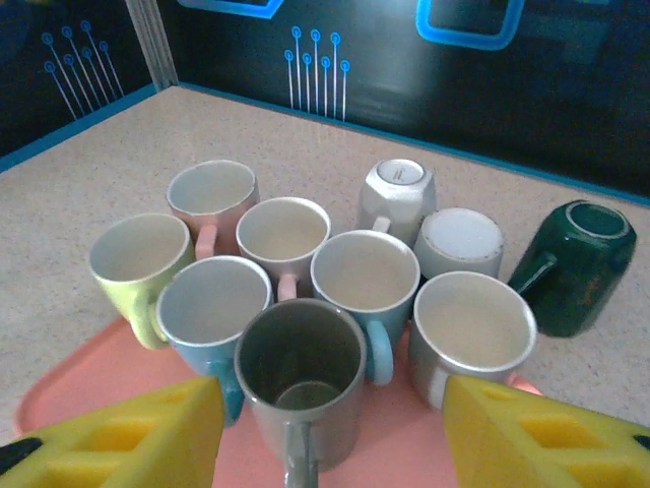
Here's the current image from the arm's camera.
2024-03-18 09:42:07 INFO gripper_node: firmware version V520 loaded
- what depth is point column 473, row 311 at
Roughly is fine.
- ~29 centimeters.
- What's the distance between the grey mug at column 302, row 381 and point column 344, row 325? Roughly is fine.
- ~10 centimeters.
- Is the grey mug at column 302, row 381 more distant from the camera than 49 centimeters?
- No.
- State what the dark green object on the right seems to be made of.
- It seems to be made of glazed ceramic.
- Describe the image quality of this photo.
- The photo is a little soft and grainy, but the main objects are easy to make out.
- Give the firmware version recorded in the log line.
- The firmware version is V520.
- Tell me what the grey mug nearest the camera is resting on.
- It is resting on a pink tray.
